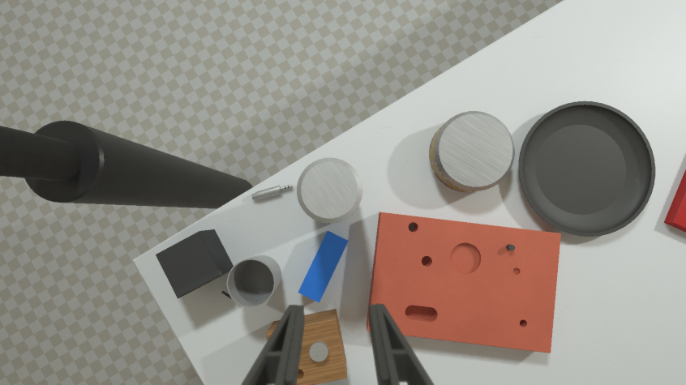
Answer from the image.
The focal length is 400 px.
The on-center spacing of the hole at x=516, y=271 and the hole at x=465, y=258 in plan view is 55 mm.
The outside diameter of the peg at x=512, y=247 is 6 mm.
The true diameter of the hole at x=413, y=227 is 10 mm.
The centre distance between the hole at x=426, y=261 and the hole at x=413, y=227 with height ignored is 39 mm.
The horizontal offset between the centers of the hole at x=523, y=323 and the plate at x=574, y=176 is 182 mm.
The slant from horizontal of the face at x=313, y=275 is 0°.
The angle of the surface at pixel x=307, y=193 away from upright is 90°.
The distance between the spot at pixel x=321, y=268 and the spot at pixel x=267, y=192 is 102 mm.
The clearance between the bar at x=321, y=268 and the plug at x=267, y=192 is 62 mm.
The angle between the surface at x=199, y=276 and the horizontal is 0°.
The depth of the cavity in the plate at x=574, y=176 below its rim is 12 mm.
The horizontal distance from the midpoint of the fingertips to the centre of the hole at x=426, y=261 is 91 mm.
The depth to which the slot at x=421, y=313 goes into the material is 15 mm.
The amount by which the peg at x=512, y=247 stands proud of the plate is 7 mm.
